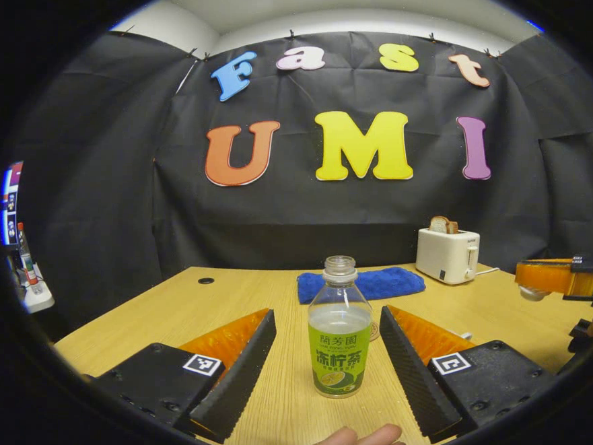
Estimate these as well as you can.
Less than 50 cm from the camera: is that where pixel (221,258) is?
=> no
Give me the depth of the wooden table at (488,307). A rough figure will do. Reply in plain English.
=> Approximately 28 cm.
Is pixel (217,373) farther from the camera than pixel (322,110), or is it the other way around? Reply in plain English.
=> Pixel (322,110) sits farther back.
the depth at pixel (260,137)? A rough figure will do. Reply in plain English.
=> Pixel (260,137) sits about 72 cm away.
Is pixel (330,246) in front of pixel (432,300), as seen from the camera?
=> no
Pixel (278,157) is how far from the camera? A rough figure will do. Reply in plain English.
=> It's 71 cm away.
